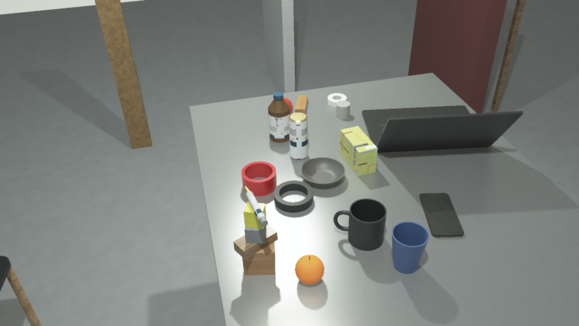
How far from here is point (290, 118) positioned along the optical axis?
1409 mm

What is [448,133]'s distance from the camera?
1.391 m

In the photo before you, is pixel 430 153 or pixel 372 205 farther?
pixel 430 153

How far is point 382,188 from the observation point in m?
1.357

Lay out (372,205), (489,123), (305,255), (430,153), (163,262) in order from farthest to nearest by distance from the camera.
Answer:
(163,262) > (430,153) > (489,123) > (372,205) > (305,255)

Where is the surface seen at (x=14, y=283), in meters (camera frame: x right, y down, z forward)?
(-0.953, 0.418, 1.735)

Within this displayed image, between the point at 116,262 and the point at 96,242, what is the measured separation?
0.187 meters

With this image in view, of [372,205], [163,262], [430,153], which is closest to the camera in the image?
[372,205]

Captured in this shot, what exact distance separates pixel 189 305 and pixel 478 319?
1.362m

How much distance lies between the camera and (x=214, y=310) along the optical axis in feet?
6.750

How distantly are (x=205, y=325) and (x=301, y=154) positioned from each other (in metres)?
0.937

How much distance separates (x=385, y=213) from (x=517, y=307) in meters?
0.329

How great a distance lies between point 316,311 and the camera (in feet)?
3.400

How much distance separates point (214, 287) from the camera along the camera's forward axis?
215.4 centimetres

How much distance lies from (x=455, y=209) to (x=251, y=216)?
561 mm

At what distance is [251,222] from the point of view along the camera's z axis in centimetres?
104.1

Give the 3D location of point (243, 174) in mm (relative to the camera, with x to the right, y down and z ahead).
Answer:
(-122, 30, 1345)

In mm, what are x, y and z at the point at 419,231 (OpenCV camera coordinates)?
(286, 152, 1105)

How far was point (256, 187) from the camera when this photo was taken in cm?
132.6

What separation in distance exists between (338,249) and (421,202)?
277 millimetres

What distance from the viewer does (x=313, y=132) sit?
159.5cm

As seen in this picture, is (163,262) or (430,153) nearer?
(430,153)

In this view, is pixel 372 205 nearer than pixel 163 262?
Yes
